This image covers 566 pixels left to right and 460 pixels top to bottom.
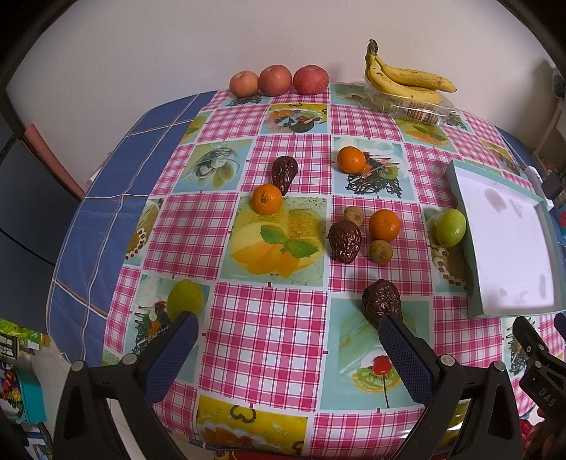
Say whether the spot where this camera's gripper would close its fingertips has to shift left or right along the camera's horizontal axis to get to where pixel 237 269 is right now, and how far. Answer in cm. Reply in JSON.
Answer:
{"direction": "left", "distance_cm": 5.4}

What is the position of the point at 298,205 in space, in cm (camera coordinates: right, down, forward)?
(1.5, -5.4, 26.5)

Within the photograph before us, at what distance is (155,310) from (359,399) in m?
0.248

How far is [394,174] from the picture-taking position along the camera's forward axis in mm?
273

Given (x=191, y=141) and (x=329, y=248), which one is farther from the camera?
(x=191, y=141)

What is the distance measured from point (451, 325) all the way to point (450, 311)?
0.64 inches

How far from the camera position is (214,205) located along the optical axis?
0.279 m

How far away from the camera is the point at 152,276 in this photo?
0.245 meters

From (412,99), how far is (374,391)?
1.470 feet

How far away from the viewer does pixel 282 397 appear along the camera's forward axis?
0.172 metres

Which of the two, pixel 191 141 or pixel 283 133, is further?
pixel 191 141

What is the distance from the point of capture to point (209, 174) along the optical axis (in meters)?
0.307

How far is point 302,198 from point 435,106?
33.3 centimetres

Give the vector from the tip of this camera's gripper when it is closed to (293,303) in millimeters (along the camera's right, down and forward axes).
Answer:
(7, 20, 85)

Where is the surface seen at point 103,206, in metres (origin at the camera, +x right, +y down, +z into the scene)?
(-0.375, -0.087, 0.322)

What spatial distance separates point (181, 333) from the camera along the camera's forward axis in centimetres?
8.5

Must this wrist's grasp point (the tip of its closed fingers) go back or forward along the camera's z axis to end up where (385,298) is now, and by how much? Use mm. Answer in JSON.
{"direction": "forward", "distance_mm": 48}

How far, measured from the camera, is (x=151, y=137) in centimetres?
40.3

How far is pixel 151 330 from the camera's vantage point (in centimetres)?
21.3

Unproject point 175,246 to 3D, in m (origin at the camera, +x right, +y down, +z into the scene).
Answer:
(-0.145, -0.004, 0.259)

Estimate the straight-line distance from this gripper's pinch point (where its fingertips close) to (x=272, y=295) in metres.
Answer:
0.093

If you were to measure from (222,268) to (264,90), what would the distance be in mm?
400

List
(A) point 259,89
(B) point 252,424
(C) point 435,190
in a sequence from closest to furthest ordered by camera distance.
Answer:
(B) point 252,424
(C) point 435,190
(A) point 259,89

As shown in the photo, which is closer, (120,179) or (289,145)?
(289,145)

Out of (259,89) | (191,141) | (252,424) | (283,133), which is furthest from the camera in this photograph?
(259,89)

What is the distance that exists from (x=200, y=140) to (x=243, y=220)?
21.8cm

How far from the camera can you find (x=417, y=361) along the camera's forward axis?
65mm
